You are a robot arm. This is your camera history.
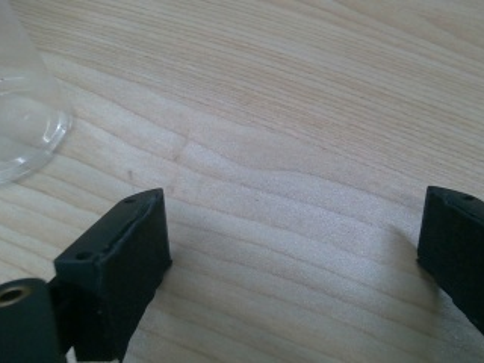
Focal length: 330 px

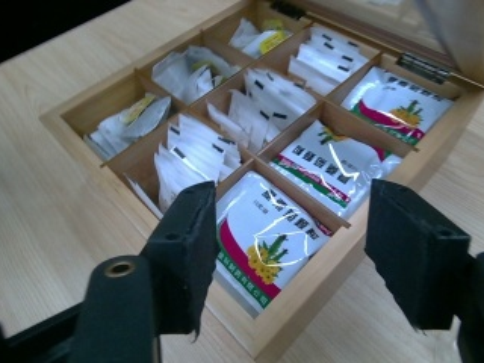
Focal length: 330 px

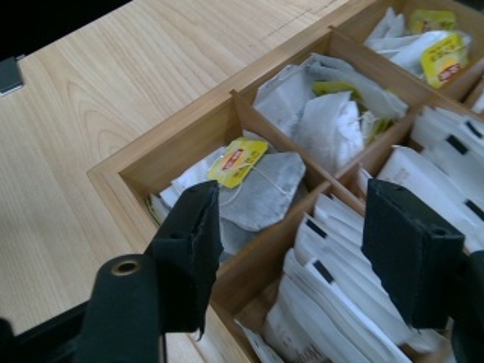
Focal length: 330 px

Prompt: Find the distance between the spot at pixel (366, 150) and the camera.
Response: 13.8 cm

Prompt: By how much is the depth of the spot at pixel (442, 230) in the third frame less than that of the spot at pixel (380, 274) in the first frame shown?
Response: 3.2 cm

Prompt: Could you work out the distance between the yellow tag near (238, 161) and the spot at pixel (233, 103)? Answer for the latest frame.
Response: 3.3 cm

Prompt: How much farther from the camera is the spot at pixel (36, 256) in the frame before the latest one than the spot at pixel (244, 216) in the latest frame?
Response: 13.5 cm

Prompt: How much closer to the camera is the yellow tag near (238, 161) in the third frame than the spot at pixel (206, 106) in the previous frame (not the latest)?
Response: 8.6 cm

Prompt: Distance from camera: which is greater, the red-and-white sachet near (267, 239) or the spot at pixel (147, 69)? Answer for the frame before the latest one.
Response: The spot at pixel (147, 69)

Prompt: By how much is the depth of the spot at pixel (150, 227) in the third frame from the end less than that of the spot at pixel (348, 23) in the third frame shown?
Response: 10.4 cm

